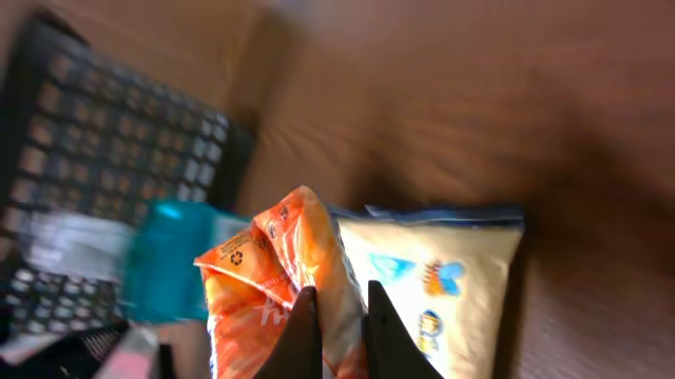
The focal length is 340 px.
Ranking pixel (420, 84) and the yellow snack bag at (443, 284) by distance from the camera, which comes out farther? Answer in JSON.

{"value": "pixel (420, 84)"}

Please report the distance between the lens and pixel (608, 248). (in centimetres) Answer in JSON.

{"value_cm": 12.8}

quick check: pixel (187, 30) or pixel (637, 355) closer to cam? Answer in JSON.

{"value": "pixel (637, 355)"}

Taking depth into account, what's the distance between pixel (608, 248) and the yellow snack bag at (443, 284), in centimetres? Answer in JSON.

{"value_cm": 6.3}

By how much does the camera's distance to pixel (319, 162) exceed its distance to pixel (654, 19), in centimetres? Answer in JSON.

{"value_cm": 19.7}

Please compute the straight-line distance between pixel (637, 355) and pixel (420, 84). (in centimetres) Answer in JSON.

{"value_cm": 18.7}

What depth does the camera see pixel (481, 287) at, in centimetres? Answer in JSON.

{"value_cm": 14.5}

